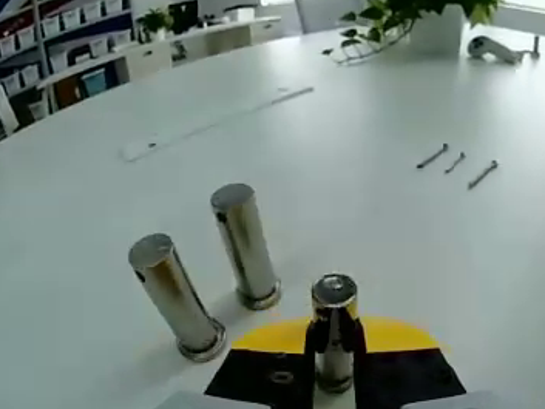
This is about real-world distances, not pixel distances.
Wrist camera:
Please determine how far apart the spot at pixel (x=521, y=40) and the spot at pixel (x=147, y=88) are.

Roughly 51.8 in

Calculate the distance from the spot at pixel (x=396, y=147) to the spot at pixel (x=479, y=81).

Roughly 12.8 in

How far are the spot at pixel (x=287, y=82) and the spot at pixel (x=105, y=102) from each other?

Roughly 17.6 in

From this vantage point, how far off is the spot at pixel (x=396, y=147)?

Roughly 11.3 in

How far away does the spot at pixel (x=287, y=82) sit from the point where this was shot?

Roughly 20.8 in

